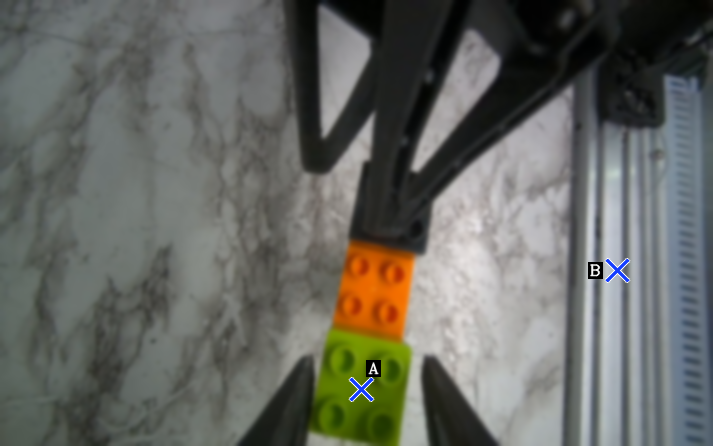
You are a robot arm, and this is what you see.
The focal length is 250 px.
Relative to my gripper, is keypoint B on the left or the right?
Right.
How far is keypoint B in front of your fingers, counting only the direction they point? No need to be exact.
About 14 centimeters.
